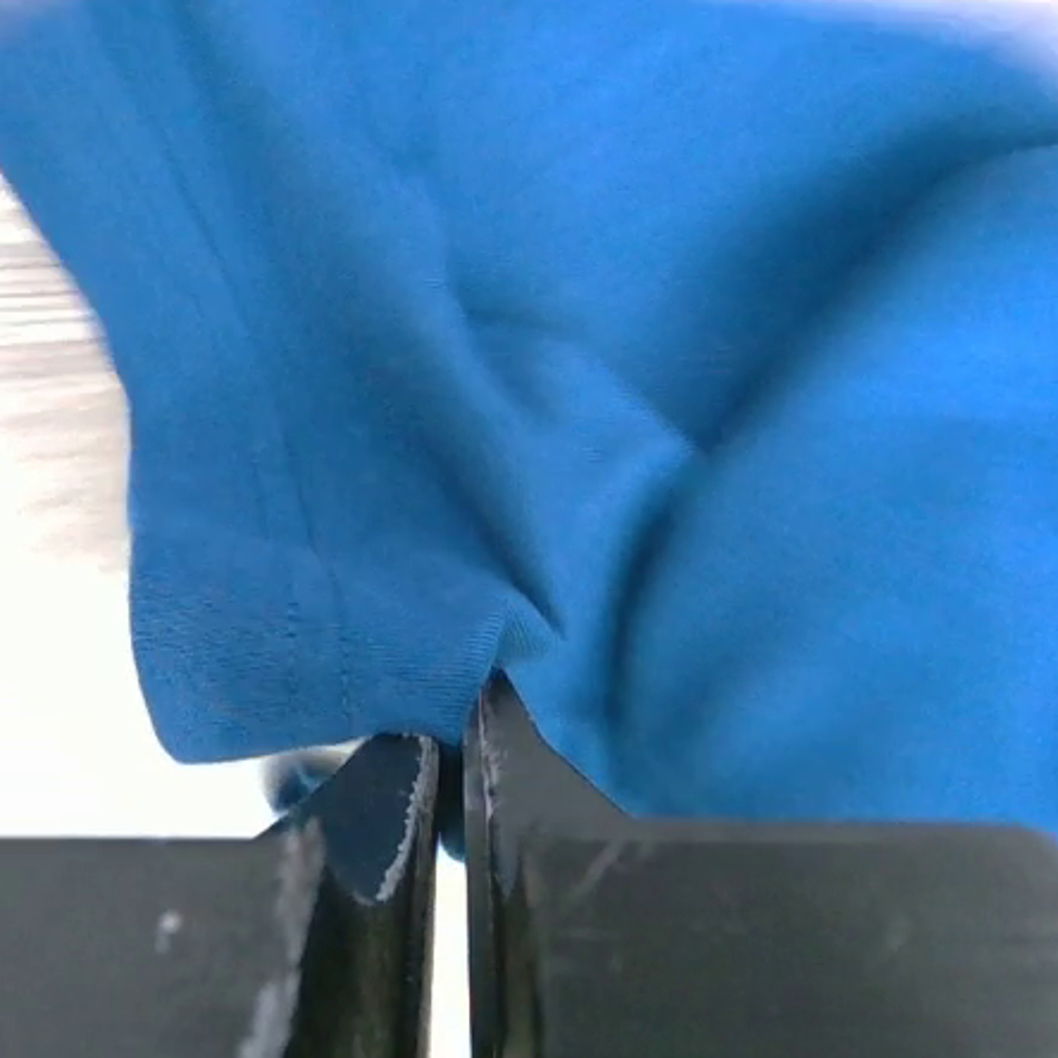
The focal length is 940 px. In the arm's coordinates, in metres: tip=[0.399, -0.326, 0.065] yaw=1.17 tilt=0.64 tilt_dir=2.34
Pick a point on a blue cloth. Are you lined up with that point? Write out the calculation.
Blue cloth: pixel (747, 375)
Going straight down, the gripper lands at: (408, 611)
Offset right in the image ≈ 0.065 m
Offset up in the image ≈ 0.044 m
Image right, in the arm's axes = (cos(yaw), sin(yaw)) = (cos(1.17), sin(1.17)) = (0.390, 0.921)
Image up, in the arm's axes = (-sin(yaw), cos(yaw)) = (-0.921, 0.390)
Move = offset right * image right + offset up * image up = 0.065 * (0.390, 0.921) + 0.044 * (-0.921, 0.390) = (-0.015, 0.077) m
Target = tip + move = (0.399, -0.326) + (-0.015, 0.077) = (0.384, -0.249) m
Length of the move = sqrt((-0.015)^2 + 0.077^2) = 0.078 m
Lined up (within 0.02 m)? 0.078 >= 0.02, so no
